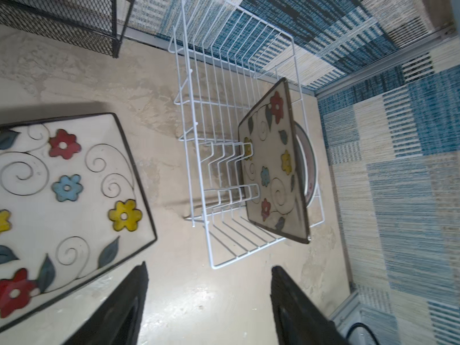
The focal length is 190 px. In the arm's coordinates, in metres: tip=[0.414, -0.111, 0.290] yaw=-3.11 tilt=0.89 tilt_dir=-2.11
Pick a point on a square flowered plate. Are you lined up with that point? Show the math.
Square flowered plate: at (48, 218)
Where the gripper would land if lowered vertically: (122, 238)
Offset right in the image ≈ -0.090 m
Offset up in the image ≈ 0.027 m
Image right, in the arm's axes = (cos(yaw), sin(yaw)) = (cos(-3.11), sin(-3.11)) = (-1.000, -0.032)
Image up, in the arm's axes = (-sin(yaw), cos(yaw)) = (0.032, -1.000)
Move = offset right * image right + offset up * image up = -0.090 * (-1.000, -0.032) + 0.027 * (0.032, -1.000) = (0.091, -0.024) m
Target = tip + move = (0.414, -0.111) + (0.091, -0.024) = (0.505, -0.135) m
Distance to move = sqrt(0.091^2 + (-0.024)^2) = 0.094 m
Lined up (within 0.02 m)? 0.094 >= 0.02, so no
